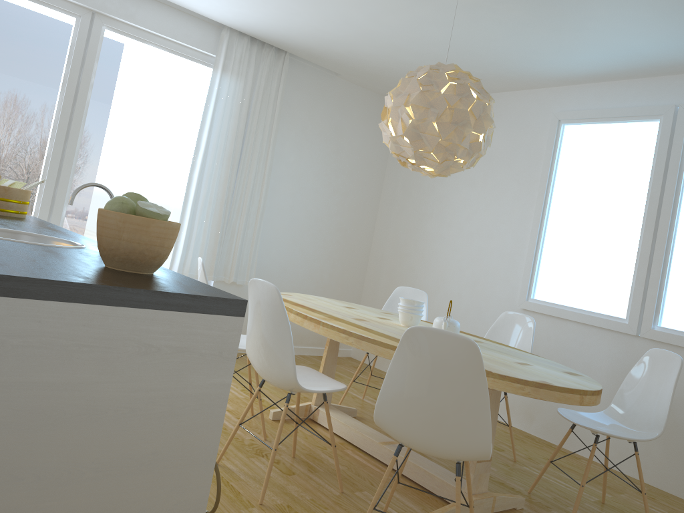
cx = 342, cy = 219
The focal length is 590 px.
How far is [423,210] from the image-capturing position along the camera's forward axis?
5.68 meters

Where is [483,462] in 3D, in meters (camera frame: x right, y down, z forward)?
(0.67, 1.14, 2.78)

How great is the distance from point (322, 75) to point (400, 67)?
0.88 m

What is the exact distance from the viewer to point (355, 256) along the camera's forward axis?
603 cm

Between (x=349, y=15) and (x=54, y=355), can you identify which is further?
(x=349, y=15)

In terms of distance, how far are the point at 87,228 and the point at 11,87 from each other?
112 centimetres

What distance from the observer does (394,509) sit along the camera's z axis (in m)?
2.64

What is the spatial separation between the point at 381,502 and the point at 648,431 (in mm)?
1392

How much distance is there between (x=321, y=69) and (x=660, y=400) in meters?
3.92

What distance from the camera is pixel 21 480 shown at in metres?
1.10

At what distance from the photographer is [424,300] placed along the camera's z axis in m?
4.43

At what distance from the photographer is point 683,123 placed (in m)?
3.92

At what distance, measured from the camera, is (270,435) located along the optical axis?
3.29m

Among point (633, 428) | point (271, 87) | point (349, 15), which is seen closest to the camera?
point (633, 428)

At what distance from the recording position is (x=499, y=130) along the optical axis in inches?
203

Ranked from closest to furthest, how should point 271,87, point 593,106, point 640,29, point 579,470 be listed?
point 640,29 < point 579,470 < point 593,106 < point 271,87

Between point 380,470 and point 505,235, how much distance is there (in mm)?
2457

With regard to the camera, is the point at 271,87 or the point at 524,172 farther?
the point at 271,87

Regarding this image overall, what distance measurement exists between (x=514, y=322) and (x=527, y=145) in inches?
65.6

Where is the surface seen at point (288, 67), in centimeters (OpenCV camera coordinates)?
(-48, -138, 536)

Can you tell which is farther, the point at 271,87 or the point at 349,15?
the point at 271,87

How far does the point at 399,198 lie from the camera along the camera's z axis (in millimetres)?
5968

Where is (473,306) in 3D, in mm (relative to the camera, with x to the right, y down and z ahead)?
(1117, 741, 5031)
